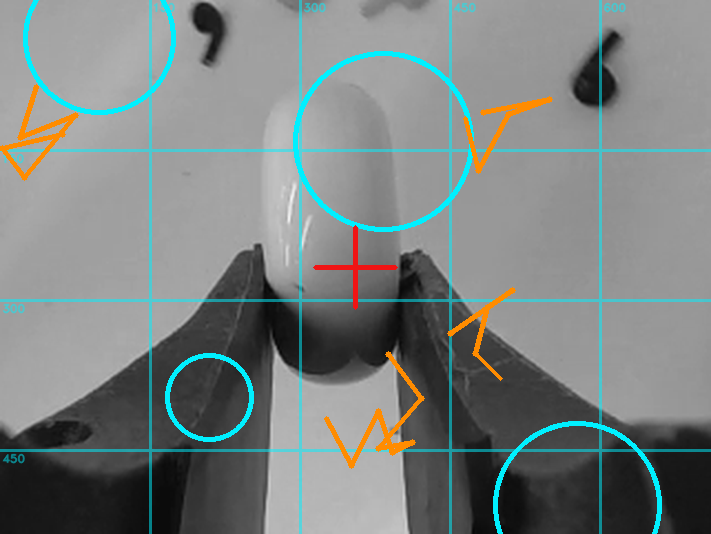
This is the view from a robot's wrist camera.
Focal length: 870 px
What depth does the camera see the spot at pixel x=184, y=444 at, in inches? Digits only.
2.9
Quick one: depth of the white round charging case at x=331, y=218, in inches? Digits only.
4.9
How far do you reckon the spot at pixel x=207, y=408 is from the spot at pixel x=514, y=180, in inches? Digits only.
9.8
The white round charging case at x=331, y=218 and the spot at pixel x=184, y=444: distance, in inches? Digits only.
2.2
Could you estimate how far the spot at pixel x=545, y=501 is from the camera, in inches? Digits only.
1.8
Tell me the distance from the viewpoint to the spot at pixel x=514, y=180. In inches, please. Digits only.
12.5
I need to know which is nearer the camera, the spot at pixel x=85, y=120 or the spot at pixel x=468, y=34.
spot at pixel x=468, y=34
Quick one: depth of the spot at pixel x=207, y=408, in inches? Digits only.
3.3
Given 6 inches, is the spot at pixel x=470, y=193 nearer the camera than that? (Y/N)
N
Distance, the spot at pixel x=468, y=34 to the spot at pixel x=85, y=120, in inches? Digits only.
8.3
